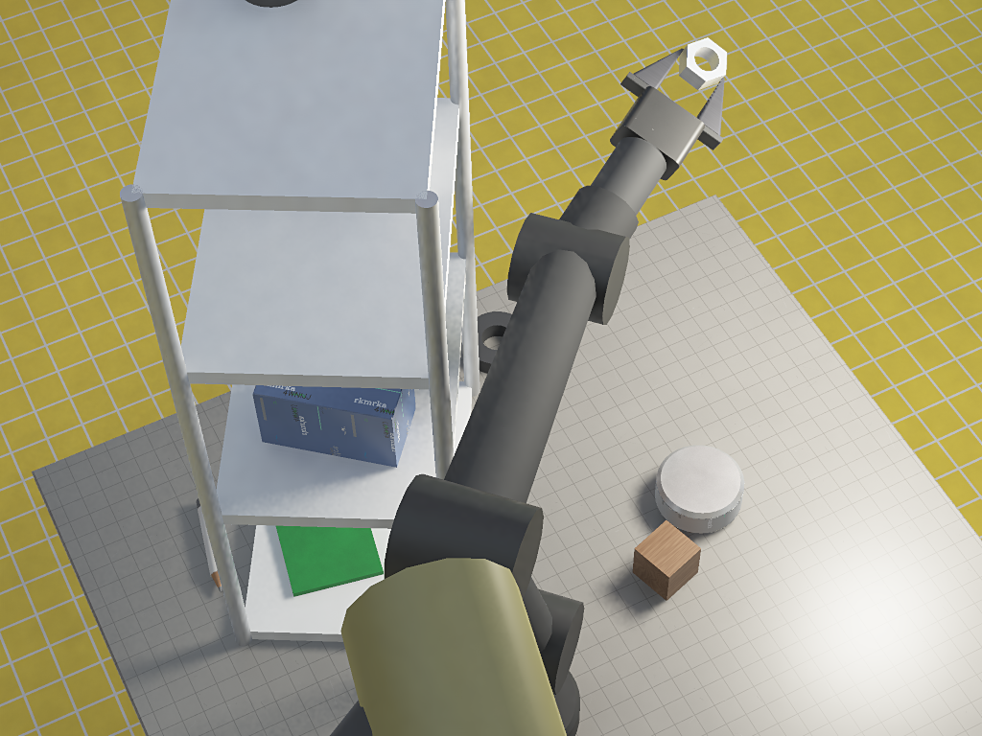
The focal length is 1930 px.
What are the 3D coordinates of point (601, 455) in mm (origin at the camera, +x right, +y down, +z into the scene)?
(110, 87, 1926)

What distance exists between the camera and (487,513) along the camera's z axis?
50.49 inches

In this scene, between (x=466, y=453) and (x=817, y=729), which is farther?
(x=817, y=729)

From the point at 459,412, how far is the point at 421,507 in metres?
0.657

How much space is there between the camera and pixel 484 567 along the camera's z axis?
105.5 cm

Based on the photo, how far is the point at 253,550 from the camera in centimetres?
185.0

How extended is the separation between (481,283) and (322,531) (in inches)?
48.06

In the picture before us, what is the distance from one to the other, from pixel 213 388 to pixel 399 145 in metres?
1.643

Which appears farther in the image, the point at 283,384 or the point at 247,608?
the point at 247,608

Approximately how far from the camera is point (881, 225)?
3086 mm

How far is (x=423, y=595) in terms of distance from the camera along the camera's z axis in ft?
3.394

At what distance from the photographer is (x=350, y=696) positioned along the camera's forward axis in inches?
69.83

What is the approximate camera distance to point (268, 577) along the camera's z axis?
1.832 metres

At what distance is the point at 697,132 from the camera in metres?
1.731

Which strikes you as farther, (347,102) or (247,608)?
(247,608)

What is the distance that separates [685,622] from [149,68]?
1857 millimetres

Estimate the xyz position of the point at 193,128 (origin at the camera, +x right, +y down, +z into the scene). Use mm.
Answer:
(-206, -166, 1339)
